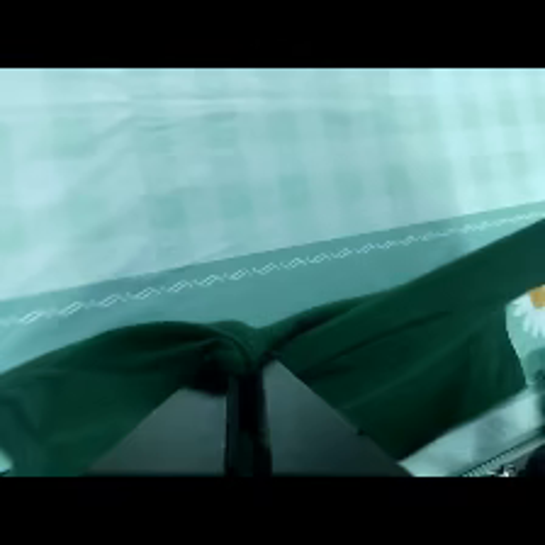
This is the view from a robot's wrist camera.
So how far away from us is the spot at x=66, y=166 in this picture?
The depth is 21.4 inches.
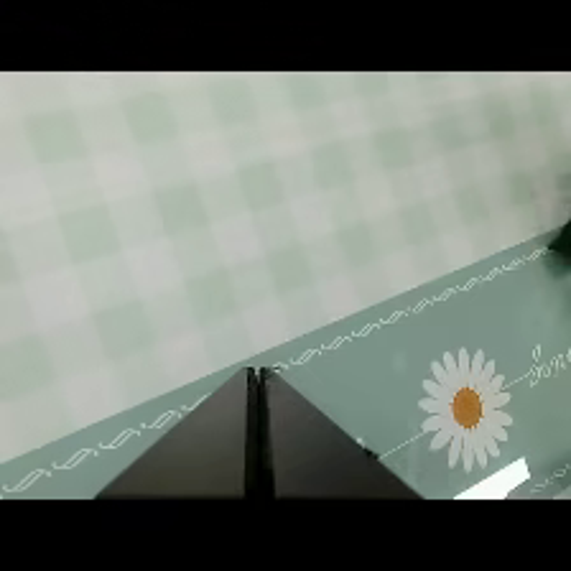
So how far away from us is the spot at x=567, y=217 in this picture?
The depth is 27.8 inches.
